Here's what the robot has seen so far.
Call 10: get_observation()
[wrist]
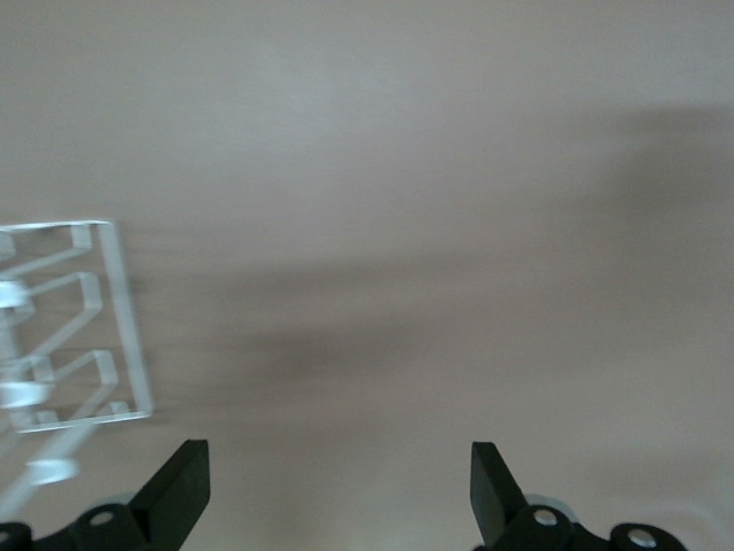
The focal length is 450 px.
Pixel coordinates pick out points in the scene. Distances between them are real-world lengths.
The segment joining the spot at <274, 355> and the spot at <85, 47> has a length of 36.6 cm.
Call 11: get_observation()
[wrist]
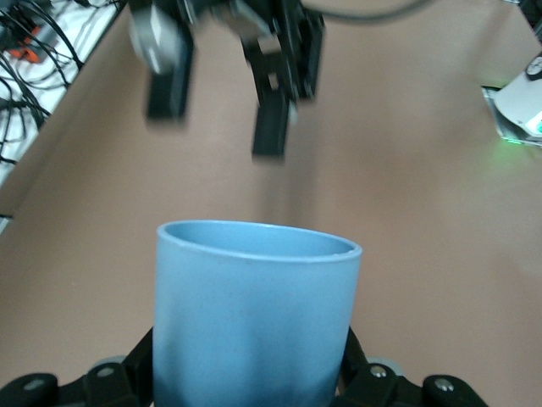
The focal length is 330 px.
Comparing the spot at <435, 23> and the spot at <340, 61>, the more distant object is the spot at <435, 23>.
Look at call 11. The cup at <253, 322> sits 9.7 cm from the camera.
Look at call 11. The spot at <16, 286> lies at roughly 43.0 cm from the camera.
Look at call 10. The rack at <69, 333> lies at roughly 48.5 cm from the camera.
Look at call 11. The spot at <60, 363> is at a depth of 39.3 cm.
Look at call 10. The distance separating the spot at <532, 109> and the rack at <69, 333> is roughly 56.9 cm.
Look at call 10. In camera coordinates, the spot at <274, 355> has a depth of 52.0 cm.
